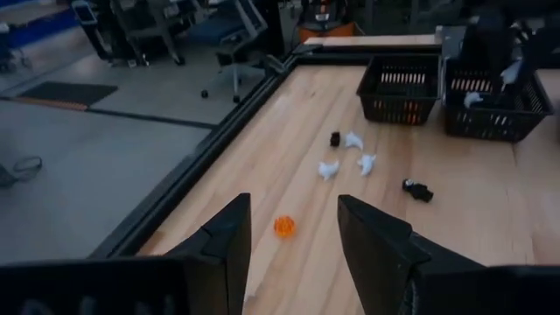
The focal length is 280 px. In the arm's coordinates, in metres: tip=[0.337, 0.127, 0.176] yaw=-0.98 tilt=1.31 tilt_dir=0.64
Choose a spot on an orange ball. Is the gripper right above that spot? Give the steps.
Orange ball: at (284, 224)
Where the gripper would land: below the picture
Offset right in the picture ≈ -0.033 m
Offset up in the picture ≈ 0.137 m
Picture right, in the arm's axes = (cos(yaw), sin(yaw)) = (cos(-0.98), sin(-0.98)) = (0.557, -0.830)
Picture up, in the arm's axes = (-sin(yaw), cos(yaw)) = (0.830, 0.557)
Move = offset right · picture right + offset up · picture up = -0.033 · (0.557, -0.830) + 0.137 · (0.830, 0.557) = (0.095, 0.104) m
Target = tip + move = (0.337, 0.127) + (0.095, 0.104) = (0.432, 0.231) m
Distance to move = √(0.095² + 0.104²) = 0.141 m
Lined up (within 0.02 m)? 0.141 ≥ 0.02, so no
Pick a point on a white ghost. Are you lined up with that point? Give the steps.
White ghost: at (327, 169)
Where the gripper would land: below the picture
Offset right in the picture ≈ 0.024 m
Offset up in the picture ≈ 0.217 m
Picture right, in the arm's axes = (cos(yaw), sin(yaw)) = (cos(-0.98), sin(-0.98)) = (0.557, -0.830)
Picture up, in the arm's axes = (-sin(yaw), cos(yaw)) = (0.830, 0.557)
Move = offset right · picture right + offset up · picture up = 0.024 · (0.557, -0.830) + 0.217 · (0.830, 0.557) = (0.193, 0.101) m
Target = tip + move = (0.337, 0.127) + (0.193, 0.101) = (0.530, 0.228) m
Distance to move = √(0.193² + 0.101²) = 0.218 m
Lined up (within 0.02 m)? 0.218 ≥ 0.02, so no
